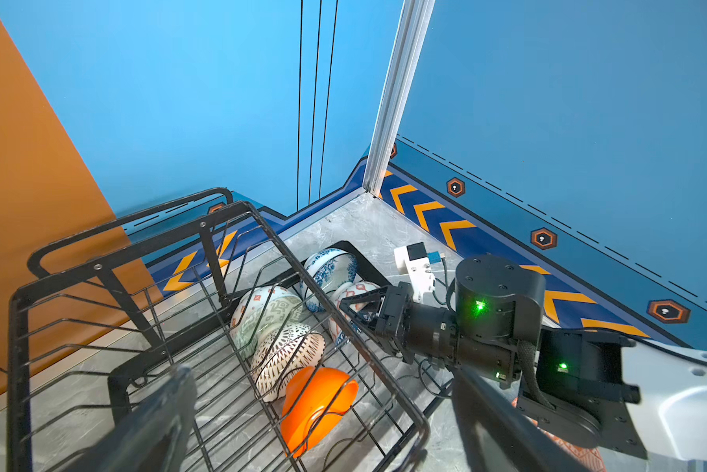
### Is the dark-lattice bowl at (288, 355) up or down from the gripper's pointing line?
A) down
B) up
A

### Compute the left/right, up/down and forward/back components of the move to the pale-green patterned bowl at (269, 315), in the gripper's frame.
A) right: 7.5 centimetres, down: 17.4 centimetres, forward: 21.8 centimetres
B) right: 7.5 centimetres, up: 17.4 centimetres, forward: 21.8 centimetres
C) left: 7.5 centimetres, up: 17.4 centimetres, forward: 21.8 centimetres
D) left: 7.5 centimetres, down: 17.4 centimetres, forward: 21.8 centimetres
D

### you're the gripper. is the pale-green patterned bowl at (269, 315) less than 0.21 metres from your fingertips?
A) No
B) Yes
A

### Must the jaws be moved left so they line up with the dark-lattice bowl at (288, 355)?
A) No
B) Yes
B

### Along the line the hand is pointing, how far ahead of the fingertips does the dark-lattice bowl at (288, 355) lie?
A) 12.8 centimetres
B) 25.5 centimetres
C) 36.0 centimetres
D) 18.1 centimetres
D

